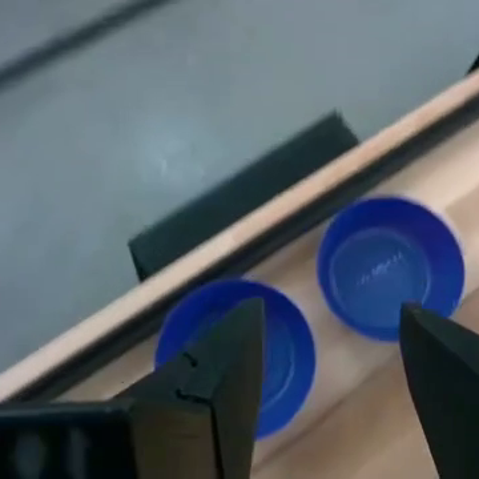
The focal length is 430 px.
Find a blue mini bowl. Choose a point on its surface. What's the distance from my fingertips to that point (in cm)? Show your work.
Where the fingertips would meet: pixel (337, 319), depth ≈ 11.0 cm
Blue mini bowl: pixel (390, 254), depth ≈ 38.8 cm
Ahead = object depth - fingertip depth = 38.8 - 11.0 = 27.8 cm
Right of the fingertips ≈ 7.3 cm
Down from the fingertips ≈ -1.0 cm
Total distance = √(ahead² + right² + down²) = √(27.8² + 7.3² + (-1.0)²) = 28.8 cm
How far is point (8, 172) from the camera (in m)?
1.210
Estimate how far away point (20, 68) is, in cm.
128.9
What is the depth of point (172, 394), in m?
0.061
